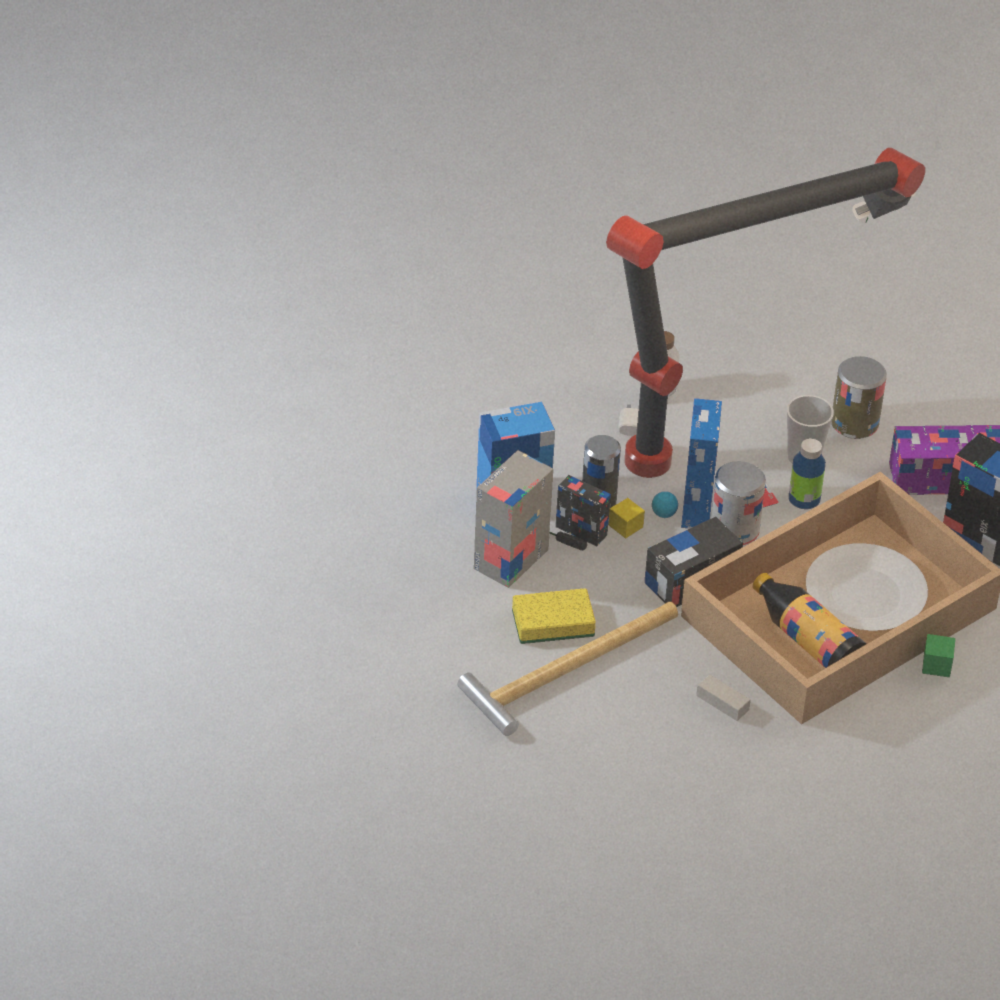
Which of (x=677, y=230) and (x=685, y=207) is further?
(x=685, y=207)

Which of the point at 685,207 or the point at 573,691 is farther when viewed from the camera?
the point at 685,207

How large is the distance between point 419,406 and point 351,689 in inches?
23.54

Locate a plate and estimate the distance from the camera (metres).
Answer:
(867, 586), 4.755 metres

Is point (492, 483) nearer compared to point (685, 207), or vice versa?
point (492, 483)

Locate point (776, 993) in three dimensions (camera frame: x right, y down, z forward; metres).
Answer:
(0.357, 0.637, 4.226)

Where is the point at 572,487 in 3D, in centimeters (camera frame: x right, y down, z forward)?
(10.6, -1.8, 477.0)

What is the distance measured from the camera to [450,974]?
13.879 ft

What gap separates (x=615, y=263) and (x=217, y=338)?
2.169 feet

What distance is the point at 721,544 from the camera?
471.4 centimetres

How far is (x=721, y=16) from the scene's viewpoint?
577.3cm

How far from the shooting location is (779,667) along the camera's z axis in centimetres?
454.8

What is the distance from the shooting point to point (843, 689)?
4.584 meters

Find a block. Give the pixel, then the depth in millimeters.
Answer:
(723,697), 4565 millimeters

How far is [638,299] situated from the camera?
4.638m

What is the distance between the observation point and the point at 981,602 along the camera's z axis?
184.98 inches

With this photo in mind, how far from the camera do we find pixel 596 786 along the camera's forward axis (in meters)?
4.470

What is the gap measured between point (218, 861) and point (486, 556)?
0.652m

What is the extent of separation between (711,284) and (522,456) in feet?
2.256
